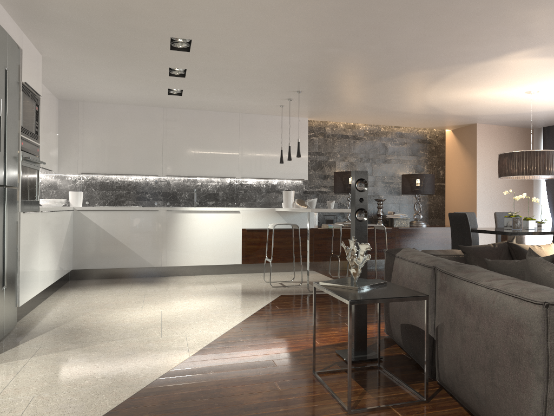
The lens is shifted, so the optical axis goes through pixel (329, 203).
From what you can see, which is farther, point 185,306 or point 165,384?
point 185,306

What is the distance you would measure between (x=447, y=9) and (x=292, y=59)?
1759 mm

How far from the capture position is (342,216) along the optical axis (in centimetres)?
849

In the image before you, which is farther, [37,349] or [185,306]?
[185,306]

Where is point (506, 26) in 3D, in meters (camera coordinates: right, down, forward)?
(1.45, -1.44, 3.88)

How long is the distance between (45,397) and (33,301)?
252cm

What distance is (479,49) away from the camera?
4443mm

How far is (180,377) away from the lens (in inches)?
112

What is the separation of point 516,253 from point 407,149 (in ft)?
18.1

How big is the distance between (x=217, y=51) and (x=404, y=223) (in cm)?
485

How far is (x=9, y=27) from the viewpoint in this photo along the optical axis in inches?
146

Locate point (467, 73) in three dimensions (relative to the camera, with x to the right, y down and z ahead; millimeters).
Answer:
(1522, -1425, 5229)

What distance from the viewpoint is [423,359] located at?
2885 mm

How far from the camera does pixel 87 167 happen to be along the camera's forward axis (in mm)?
6820

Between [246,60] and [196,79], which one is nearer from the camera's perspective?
[246,60]

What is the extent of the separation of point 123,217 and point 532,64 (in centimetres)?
551

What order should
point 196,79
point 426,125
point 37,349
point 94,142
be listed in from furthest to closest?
1. point 426,125
2. point 94,142
3. point 196,79
4. point 37,349

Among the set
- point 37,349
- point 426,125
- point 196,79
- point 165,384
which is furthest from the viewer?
point 426,125

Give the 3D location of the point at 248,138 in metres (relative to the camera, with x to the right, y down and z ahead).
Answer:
(-1.29, -1.03, 7.58)

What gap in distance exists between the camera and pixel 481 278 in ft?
7.66

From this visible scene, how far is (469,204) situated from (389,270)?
531 cm

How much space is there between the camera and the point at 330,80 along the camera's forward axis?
5.56 m

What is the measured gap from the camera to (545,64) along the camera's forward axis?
4897 millimetres
